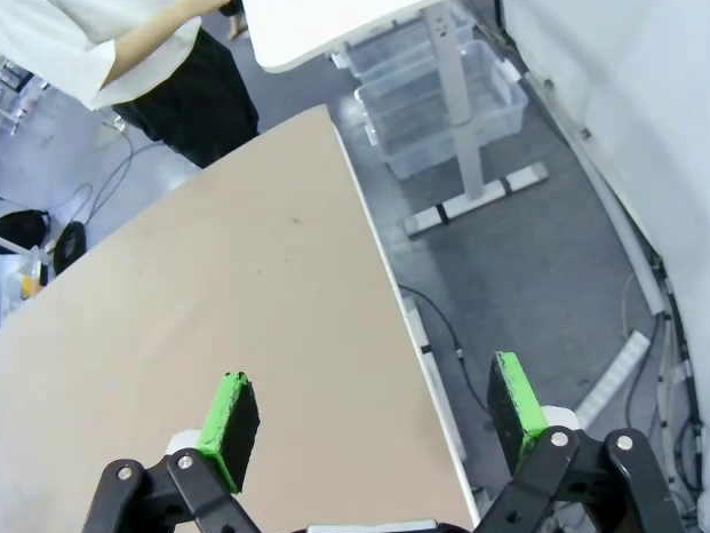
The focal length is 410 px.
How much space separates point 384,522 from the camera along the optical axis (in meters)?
0.31

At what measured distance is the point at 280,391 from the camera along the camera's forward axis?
1.239ft

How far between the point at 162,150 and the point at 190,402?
1.89 metres

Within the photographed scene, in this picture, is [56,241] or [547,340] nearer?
[547,340]

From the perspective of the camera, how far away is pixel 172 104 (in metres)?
0.76

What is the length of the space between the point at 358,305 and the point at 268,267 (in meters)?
0.11

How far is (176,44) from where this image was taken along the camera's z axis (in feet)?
2.19

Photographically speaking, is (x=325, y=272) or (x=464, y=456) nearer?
(x=325, y=272)

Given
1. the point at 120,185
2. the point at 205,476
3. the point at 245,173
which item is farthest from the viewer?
the point at 120,185

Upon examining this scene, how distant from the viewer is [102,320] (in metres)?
0.48

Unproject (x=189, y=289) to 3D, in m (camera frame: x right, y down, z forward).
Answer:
(-0.193, 0.027, 0.451)

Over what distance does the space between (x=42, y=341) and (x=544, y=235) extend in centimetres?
131.0

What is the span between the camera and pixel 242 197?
0.47 meters

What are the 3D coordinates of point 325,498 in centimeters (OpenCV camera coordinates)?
(-2.7, 20.9, 32.9)

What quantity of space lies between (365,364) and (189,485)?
0.30 m

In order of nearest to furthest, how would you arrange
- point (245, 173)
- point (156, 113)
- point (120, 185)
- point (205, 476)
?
point (205, 476) < point (245, 173) < point (156, 113) < point (120, 185)

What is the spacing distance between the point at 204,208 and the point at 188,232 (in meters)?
0.04

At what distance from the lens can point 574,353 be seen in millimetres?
1049

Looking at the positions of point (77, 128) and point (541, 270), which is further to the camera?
point (77, 128)

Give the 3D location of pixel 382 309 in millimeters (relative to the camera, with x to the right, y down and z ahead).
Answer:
(26, 40, 380)

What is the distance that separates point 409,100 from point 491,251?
0.66 m

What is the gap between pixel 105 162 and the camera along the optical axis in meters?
2.10

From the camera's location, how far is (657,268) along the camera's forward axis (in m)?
1.01
